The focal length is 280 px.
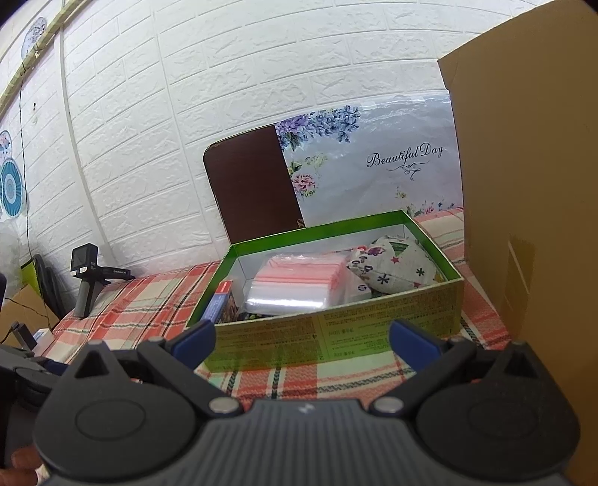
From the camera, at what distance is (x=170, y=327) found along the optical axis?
396mm

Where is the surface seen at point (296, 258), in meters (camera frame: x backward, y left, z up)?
(-0.326, 0.006, 0.002)

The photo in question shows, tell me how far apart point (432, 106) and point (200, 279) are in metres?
0.582

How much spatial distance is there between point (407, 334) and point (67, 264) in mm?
967

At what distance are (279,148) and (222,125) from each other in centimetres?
13.4

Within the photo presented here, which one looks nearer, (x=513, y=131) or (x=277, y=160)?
(x=513, y=131)

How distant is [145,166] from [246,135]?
0.838 feet

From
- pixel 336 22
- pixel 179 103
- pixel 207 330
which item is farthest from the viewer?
pixel 179 103

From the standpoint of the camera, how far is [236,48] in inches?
17.25

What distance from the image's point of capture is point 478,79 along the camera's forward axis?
0.170 m

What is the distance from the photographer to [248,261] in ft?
1.443

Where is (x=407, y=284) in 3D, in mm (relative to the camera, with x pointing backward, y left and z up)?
(-263, -105, -23)

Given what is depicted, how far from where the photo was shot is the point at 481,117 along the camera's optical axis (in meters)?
0.194

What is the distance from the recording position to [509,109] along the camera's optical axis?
0.463 ft

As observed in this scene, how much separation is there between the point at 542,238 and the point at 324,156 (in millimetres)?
428

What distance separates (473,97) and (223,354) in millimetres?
356

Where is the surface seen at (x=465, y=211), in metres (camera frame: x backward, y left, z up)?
(-0.314, -0.210, 0.064)

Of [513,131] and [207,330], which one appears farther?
[513,131]

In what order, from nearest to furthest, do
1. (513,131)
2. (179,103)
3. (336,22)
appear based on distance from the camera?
(513,131) < (336,22) < (179,103)

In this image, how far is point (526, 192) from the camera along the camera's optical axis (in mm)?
154

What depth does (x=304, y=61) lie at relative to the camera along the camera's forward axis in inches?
17.78

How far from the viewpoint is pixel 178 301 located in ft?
1.528

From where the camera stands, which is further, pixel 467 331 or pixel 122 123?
pixel 122 123
